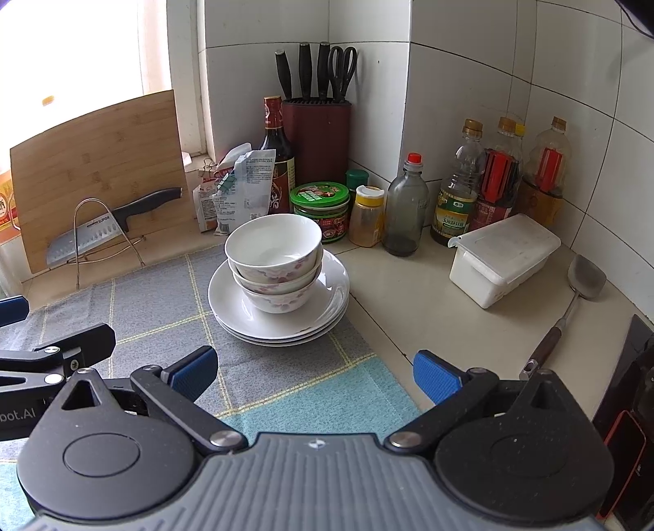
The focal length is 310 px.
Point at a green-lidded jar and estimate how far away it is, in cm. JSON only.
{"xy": [323, 201], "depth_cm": 47.8}
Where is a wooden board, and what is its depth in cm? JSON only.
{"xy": [117, 153], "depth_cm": 40.7}
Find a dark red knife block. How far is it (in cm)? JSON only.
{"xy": [316, 126], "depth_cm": 49.3}
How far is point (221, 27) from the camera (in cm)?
38.9
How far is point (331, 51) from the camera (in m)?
0.459
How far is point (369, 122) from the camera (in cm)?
48.1
